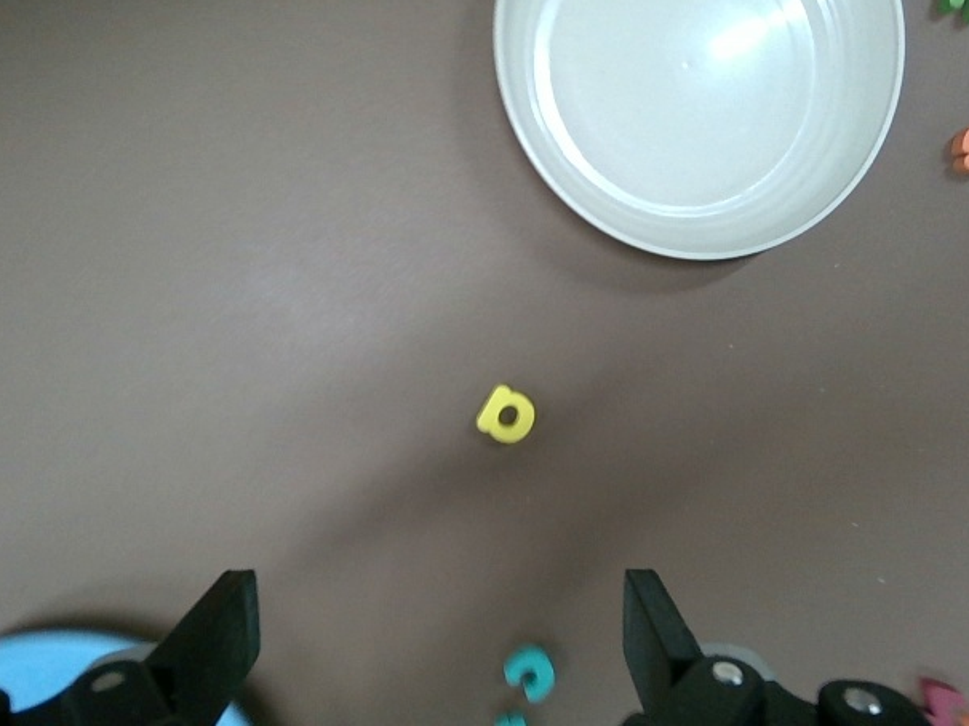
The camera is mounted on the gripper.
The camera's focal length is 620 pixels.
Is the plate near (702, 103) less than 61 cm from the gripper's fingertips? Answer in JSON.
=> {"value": true}
